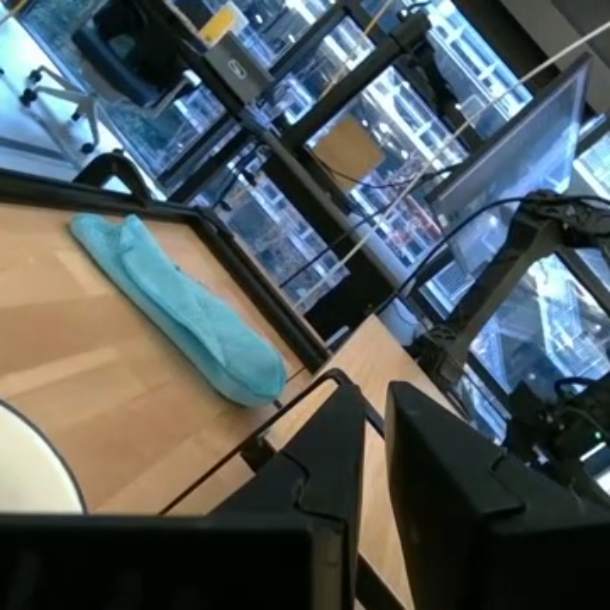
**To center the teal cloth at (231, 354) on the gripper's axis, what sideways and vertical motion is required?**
left: 86 mm; down: 160 mm

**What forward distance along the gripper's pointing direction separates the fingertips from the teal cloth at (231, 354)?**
376 mm

